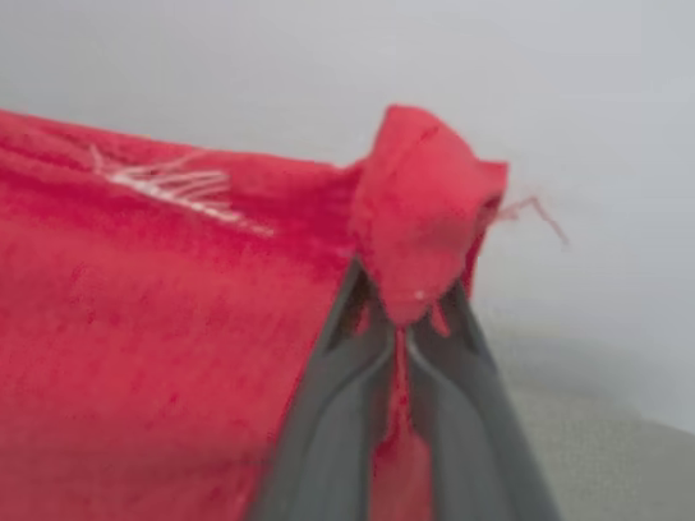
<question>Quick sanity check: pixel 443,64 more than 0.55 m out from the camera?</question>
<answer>No</answer>
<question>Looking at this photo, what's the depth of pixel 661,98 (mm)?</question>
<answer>366 mm</answer>
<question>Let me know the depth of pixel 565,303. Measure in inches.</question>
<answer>19.9 in</answer>
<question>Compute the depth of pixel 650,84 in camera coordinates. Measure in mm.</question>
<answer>360 mm</answer>
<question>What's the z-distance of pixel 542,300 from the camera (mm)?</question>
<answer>508 mm</answer>
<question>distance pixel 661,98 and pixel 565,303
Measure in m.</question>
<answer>0.195 m</answer>
